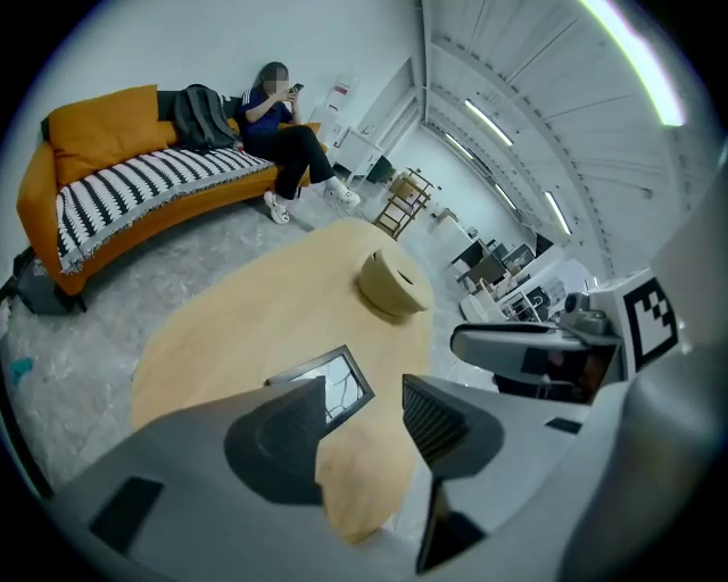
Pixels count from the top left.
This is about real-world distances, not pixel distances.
distance point column 456, row 414 to point column 312, row 370 = 0.25 meters
depth reading for point column 456, row 414 = 0.05 meters
point column 312, row 370 camera depth = 0.25 meters
farther one between point column 305, row 229 and point column 423, row 144 = Point column 423, row 144
point column 485, row 226 depth from viewpoint = 4.67 meters
range to point column 229, row 344 = 0.21 meters
point column 484, row 258 distance from viewpoint = 2.38 meters
